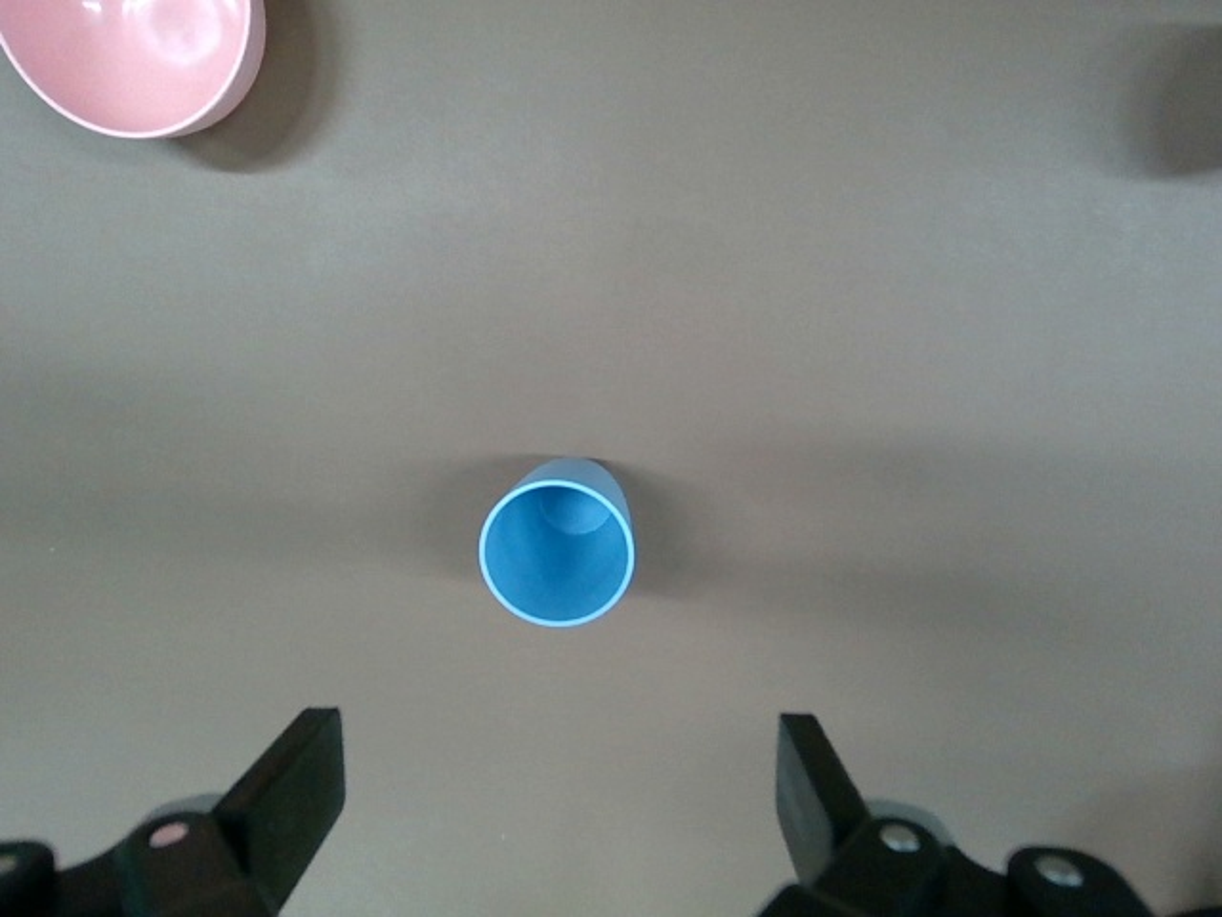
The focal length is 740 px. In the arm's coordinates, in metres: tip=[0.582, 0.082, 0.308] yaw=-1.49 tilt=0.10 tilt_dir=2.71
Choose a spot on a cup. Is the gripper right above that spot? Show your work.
Cup: at (558, 549)
Spot straight below the gripper: (611, 490)
Error right in the picture ≈ -0.037 m
Error up in the picture ≈ -0.055 m
Picture right, in the arm's axes = (cos(yaw), sin(yaw)) = (cos(-1.49), sin(-1.49)) = (0.081, -0.997)
Picture up, in the arm's axes = (-sin(yaw), cos(yaw)) = (0.997, 0.081)
Move = error right * picture right + error up * picture up = -0.037 * (0.081, -0.997) + (-0.055) * (0.997, 0.081) = (-0.058, 0.032) m
Goal = tip + move = (0.582, 0.082) + (-0.058, 0.032) = (0.524, 0.114) m
Distance to move = sqrt((-0.058)^2 + 0.032^2) = 0.066 m
Lined up (within 0.02 m)? 0.066 >= 0.02, so no
